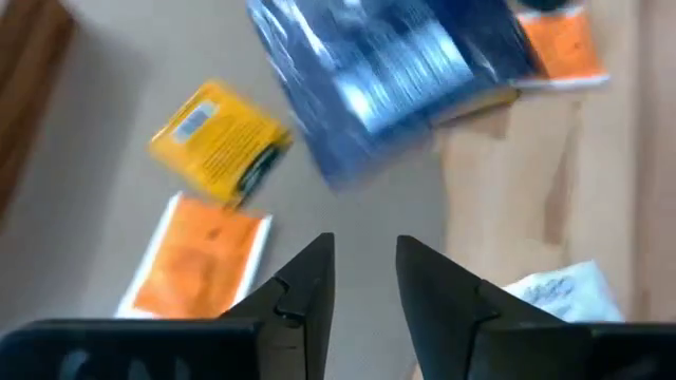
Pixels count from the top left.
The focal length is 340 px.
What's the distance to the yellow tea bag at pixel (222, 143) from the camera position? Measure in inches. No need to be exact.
The camera is 8 in from the yellow tea bag at pixel (222, 143).
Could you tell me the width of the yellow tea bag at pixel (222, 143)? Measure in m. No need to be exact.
Probably around 0.07 m.
